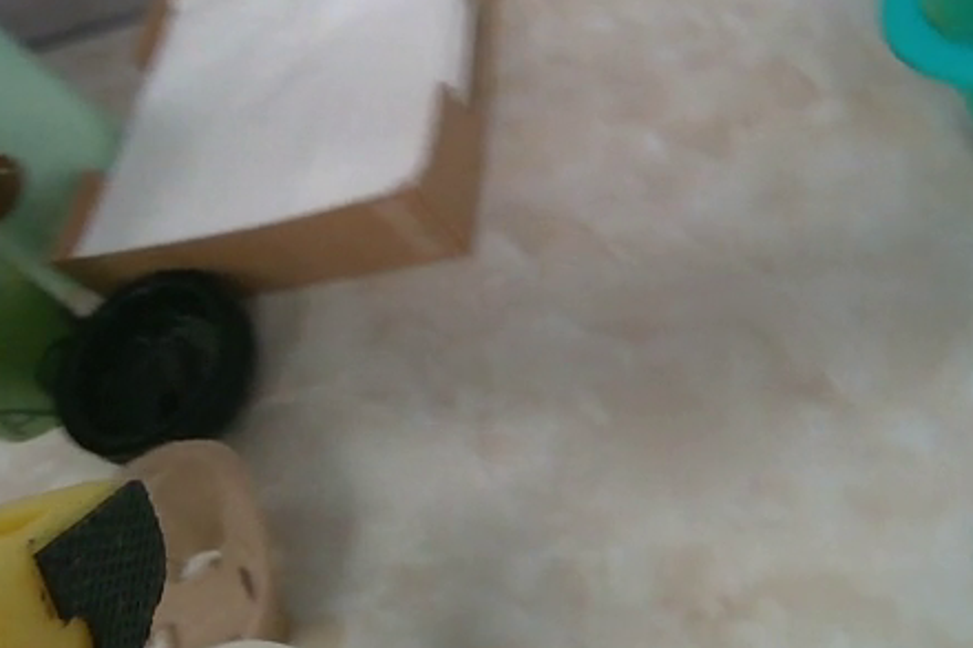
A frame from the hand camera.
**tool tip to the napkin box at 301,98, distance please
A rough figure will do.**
39 centimeters

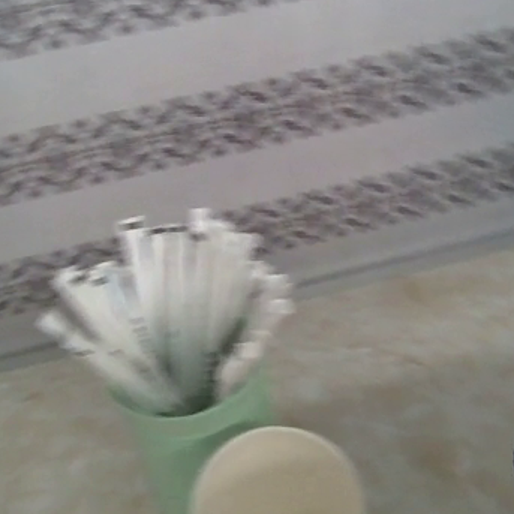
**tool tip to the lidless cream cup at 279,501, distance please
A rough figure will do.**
31 centimeters

